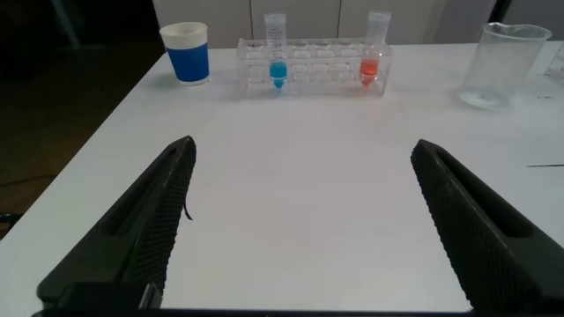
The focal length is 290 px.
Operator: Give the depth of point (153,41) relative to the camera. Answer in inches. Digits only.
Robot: 117.8
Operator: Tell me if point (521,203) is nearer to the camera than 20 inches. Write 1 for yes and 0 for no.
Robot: 1
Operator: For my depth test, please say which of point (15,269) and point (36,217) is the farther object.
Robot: point (36,217)
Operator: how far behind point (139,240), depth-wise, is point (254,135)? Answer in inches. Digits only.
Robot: 12.5
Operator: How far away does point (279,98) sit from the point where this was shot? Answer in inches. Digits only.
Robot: 18.4
